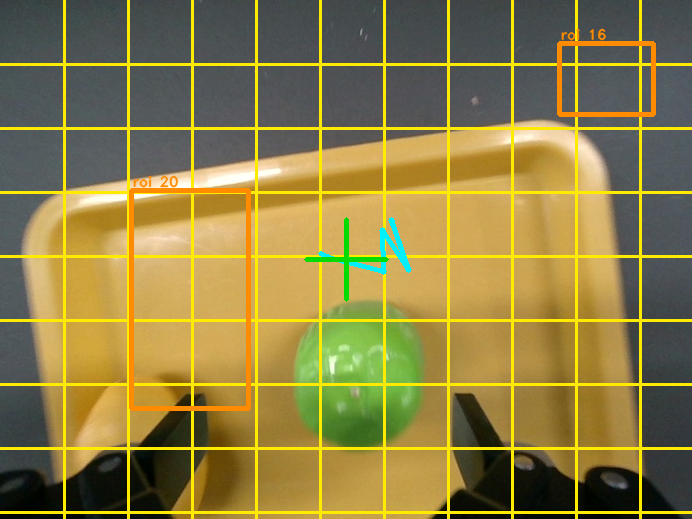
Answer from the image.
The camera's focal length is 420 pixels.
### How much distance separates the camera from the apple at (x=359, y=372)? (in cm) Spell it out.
Twenty centimetres.

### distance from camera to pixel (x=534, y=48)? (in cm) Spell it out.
Twenty-six centimetres.

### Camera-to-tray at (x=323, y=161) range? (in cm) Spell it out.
Twenty-four centimetres.

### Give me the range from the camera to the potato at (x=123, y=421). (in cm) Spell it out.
Twenty-two centimetres.

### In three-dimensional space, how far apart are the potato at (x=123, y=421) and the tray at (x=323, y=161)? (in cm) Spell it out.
Eighteen centimetres.

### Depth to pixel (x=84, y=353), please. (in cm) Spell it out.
Twenty-five centimetres.

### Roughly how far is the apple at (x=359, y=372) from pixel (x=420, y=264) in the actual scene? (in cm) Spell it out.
Nine centimetres.

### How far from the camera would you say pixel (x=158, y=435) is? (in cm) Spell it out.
Twelve centimetres.

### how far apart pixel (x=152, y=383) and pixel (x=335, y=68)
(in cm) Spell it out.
Twenty-two centimetres.

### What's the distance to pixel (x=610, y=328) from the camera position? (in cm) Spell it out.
Twenty-three centimetres.

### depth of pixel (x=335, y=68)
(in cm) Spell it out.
Twenty-six centimetres.

